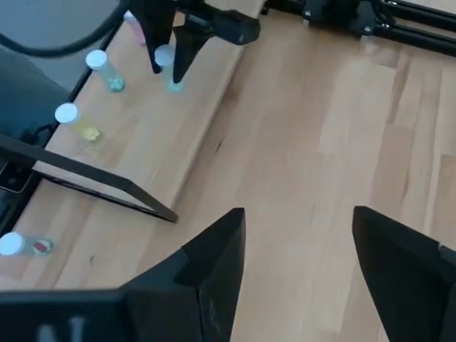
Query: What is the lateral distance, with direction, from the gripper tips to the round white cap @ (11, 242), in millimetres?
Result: 321 mm to the left
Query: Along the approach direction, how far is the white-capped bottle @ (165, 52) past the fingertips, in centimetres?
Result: 27.9 cm
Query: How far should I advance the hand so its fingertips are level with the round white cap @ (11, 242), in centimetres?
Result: 21.1 cm
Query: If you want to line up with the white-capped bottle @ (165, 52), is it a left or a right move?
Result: left
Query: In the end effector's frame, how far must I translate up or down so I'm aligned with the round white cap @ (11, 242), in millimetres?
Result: 152 mm down
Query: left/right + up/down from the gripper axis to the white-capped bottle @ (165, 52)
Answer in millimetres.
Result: 135 mm to the left, 58 mm up
